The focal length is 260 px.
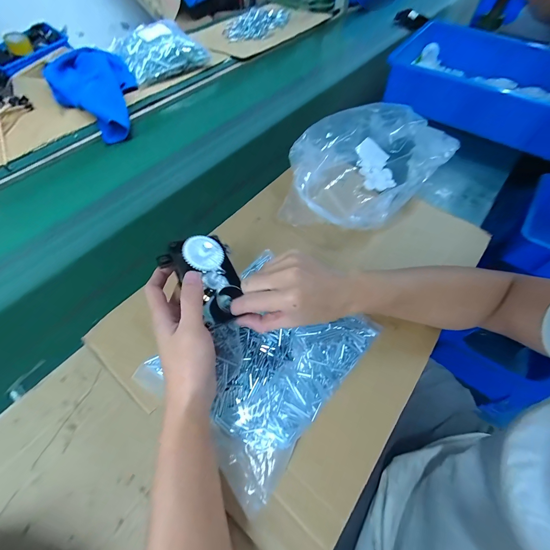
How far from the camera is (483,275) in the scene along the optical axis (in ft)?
1.056

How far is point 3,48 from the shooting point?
1.511 metres

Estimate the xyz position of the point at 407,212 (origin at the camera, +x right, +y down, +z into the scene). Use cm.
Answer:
(22.0, -10.3, 43.9)

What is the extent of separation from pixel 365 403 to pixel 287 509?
14.5 cm

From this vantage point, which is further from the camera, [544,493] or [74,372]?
[74,372]

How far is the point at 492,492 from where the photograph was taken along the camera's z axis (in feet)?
0.852

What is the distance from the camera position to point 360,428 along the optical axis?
0.319 metres

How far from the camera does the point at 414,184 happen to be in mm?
439

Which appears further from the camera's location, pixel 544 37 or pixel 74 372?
pixel 544 37

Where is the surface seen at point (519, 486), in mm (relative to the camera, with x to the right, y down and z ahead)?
(199, 172, 214)

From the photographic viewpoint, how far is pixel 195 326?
0.779ft

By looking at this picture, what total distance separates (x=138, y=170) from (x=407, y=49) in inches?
30.41

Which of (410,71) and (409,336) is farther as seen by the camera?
(410,71)

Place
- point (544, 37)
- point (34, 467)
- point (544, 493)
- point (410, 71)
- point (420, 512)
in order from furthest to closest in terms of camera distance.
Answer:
point (544, 37), point (410, 71), point (420, 512), point (34, 467), point (544, 493)

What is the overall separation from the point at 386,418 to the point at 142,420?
286 mm

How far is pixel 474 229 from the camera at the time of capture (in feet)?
1.418

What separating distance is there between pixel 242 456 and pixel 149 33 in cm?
100.9

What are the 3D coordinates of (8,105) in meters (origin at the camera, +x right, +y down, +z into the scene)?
(-0.640, -0.407, 0.634)

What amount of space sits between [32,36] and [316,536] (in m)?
2.688

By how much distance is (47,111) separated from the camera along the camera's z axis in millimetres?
650

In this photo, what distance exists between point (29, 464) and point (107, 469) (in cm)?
7.9

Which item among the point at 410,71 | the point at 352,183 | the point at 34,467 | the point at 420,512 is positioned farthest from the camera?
the point at 410,71

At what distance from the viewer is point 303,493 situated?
26.2 cm
